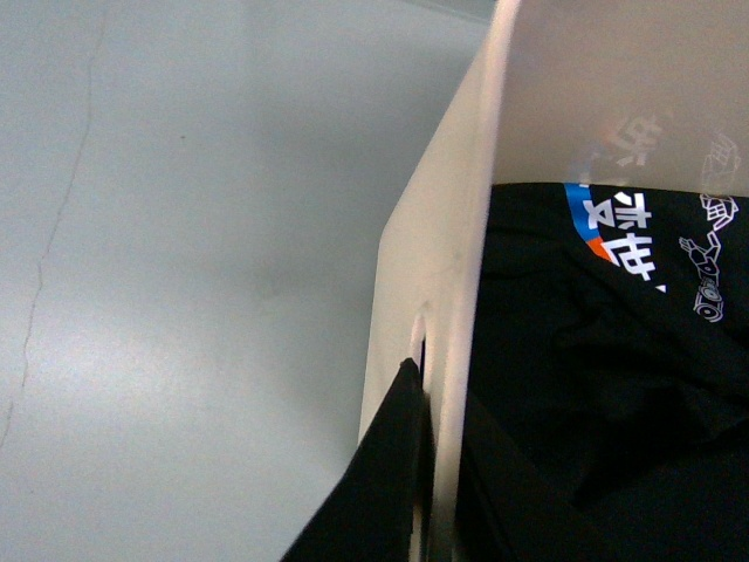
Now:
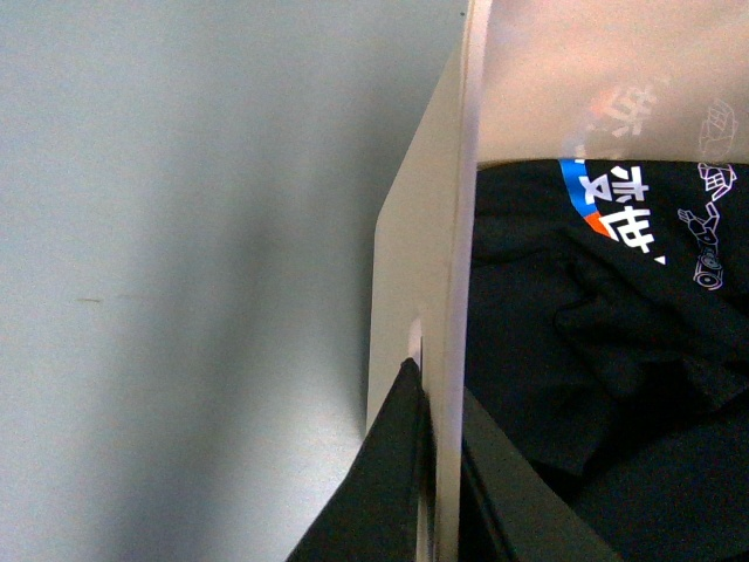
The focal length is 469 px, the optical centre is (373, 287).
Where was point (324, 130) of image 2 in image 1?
[343, 94]
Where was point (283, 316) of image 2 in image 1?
[294, 307]
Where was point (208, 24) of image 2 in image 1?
out of view
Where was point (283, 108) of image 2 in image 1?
[296, 67]
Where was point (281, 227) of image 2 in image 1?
[292, 205]
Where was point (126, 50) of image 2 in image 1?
out of view
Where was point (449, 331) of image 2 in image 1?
moved
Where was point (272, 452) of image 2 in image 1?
[279, 462]
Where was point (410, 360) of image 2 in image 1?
on the gripper
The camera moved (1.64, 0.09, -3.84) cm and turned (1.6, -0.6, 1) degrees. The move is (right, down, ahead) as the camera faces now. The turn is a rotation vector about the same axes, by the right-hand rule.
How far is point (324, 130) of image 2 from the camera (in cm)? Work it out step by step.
In image 1: (343, 94)
Lens distortion: small
Without the rotation = (343, 94) rotated by (-1.6, 0.6, -1) degrees = (345, 110)
Shift in x = 345 - 324 = 21 px
Pixels from centre = 345 - 373 = -28 px
Depth = (focal length × move right - pixels from centre × move ahead) / shift = (469 × 1.64 - (-28) × (-3.84)) / 21 = (769.16 - 107.52) / 21 = 661.64 / 21 = 31.5 cm
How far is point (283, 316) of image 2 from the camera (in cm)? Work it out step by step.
In image 1: (294, 307)
Lens distortion: small
Without the rotation = (294, 307) rotated by (-1.6, 0.6, -1) degrees = (299, 321)
Shift in x = 299 - 283 = 16 px
Pixels from centre = 299 - 373 = -74 px
Depth = (focal length × move right - pixels from centre × move ahead) / shift = (469 × 1.64 - (-74) × (-3.84)) / 16 = (769.16 - 284.16) / 16 = 485 / 16 = 30.3 cm
